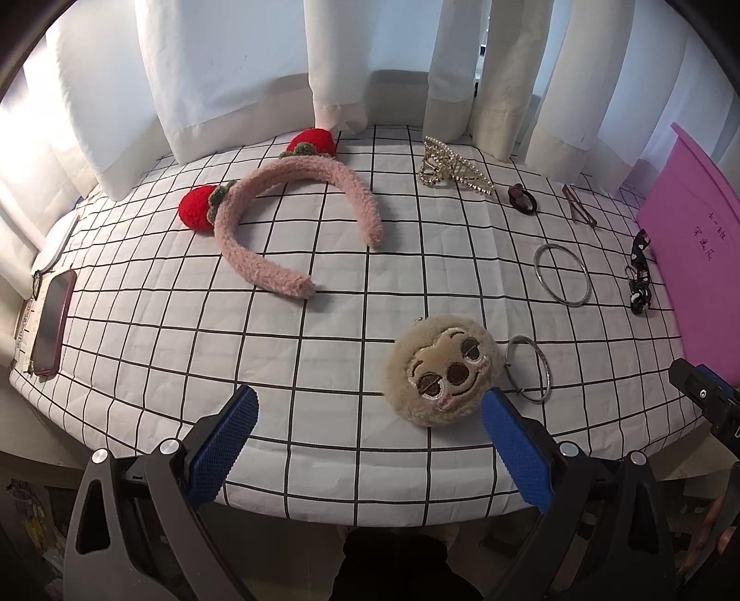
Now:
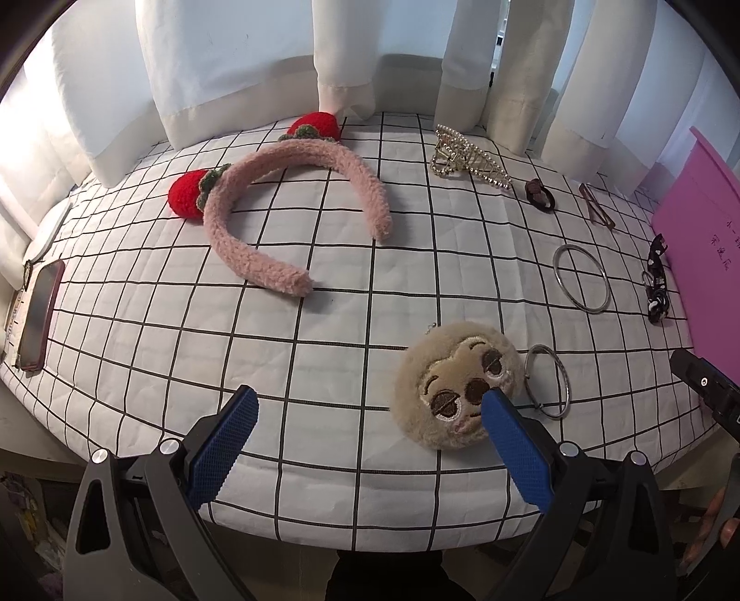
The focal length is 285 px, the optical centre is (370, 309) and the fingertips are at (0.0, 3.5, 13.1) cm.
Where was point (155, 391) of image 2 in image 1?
[173, 387]
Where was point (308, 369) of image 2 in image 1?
[313, 361]
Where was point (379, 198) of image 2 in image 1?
[372, 209]
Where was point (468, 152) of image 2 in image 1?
[453, 162]
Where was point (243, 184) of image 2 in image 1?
[249, 198]
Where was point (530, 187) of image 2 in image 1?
[512, 192]
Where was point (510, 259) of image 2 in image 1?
[492, 259]
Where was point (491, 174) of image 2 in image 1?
[475, 181]
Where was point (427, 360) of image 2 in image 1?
[413, 348]
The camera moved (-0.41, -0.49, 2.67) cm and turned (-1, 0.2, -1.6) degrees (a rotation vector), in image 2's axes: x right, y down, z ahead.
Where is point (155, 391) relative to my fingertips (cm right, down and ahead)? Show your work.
In image 1: (173, 387)
Lens distortion: too large to triangulate
Depth by eye: about 15.9 cm
Right of the camera: about -15.9 cm
Down from the camera: about 6.1 cm
From the fingertips = (right, down, depth) - fingertips = (-15.9, 6.1, 15.9) - (0.0, 3.5, 13.1) = (-15.9, 2.6, 2.8) cm
Would the fingertips close on that exact spot? no
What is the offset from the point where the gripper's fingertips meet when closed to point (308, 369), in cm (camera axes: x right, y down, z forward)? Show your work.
In image 1: (313, 361)
Lens distortion: small
Corrected for the turn = (313, 361) rotated by (1, -0.2, 1.6) degrees = (311, 354)
Parallax in y = 354 - 369 = -15 px
Pixels from centre = 354 - 309 = 45 px
Depth = (focal length * move down - pixels from centre * move ahead) / parallax = (285 * (-0.49) - 45 * 2.67) / (-15) = (-139.65 - 120.15) / (-15) = -259.8 / (-15) = 17.3 cm
Right of the camera: about -3.9 cm
Down from the camera: about 3.8 cm
From the fingertips = (right, down, depth) - fingertips = (-3.9, 3.8, 17.3) - (0.0, 3.5, 13.1) = (-3.9, 0.3, 4.2) cm
Would the fingertips close on that exact spot? no
